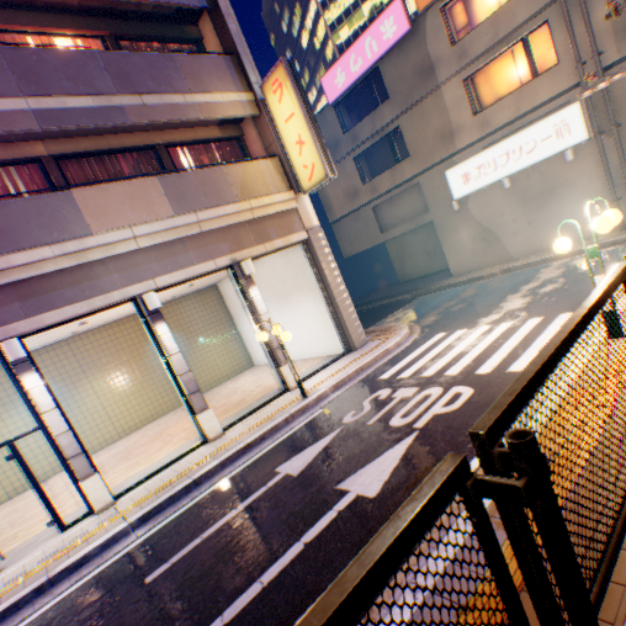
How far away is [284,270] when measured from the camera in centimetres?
1529

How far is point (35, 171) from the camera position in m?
10.9

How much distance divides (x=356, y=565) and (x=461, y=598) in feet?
9.93

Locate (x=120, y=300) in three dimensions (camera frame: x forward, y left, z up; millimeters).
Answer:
(10035, 4612, 263)

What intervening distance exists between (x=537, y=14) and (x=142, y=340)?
20.0m

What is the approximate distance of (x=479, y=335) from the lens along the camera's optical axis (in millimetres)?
10440

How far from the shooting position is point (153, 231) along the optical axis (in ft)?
34.8

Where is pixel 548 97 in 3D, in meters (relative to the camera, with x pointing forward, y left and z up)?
(15.57, -9.41, 8.46)

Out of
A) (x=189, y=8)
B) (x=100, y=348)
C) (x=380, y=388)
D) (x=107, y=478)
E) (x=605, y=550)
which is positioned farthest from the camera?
(x=100, y=348)

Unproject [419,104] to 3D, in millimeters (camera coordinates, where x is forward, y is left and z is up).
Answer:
(19671, -5292, 10090)

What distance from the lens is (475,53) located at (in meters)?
17.1

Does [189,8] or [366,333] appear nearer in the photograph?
[189,8]

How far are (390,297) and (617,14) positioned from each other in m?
18.3

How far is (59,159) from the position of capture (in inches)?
438

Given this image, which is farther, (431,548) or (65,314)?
(65,314)

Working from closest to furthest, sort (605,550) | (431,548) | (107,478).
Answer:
(605,550)
(431,548)
(107,478)

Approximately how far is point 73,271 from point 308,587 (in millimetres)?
8572

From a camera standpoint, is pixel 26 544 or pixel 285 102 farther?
pixel 285 102

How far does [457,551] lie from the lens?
361 cm

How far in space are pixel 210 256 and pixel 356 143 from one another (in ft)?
50.1

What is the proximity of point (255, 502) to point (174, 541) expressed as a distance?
149 cm

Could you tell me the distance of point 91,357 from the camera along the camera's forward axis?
1608 cm

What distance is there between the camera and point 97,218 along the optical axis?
9.93 meters
